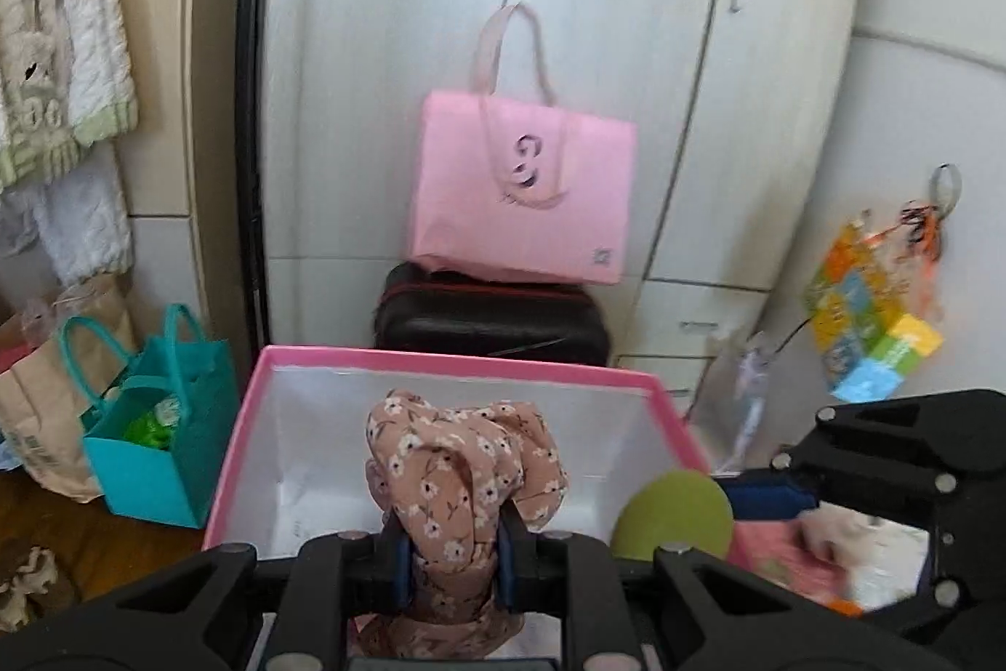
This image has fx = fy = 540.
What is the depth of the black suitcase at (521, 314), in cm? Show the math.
True size ≈ 34.1 cm
Opposite edges: (378, 304), (603, 321)
Size in pixels = sqrt((603 - 378)^2 + (321 - 304)^2) = 226 px
Depth = focal length * true size / size in pixels = 540 * 34.1 / 226 = 81.5 cm
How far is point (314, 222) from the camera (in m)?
0.844
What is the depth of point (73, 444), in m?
0.753
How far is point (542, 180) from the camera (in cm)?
73.2
